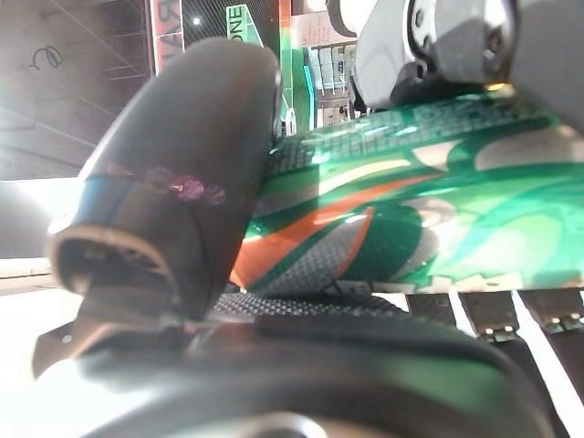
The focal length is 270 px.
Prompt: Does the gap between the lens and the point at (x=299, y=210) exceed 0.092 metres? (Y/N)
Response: N

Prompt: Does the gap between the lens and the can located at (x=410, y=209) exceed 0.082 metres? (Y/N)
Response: N

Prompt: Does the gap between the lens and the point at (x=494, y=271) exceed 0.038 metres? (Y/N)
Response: Y

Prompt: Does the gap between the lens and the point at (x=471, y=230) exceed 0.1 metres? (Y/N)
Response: N

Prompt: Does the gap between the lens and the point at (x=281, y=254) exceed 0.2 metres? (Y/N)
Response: N

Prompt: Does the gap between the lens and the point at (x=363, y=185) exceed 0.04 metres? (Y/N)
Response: Y

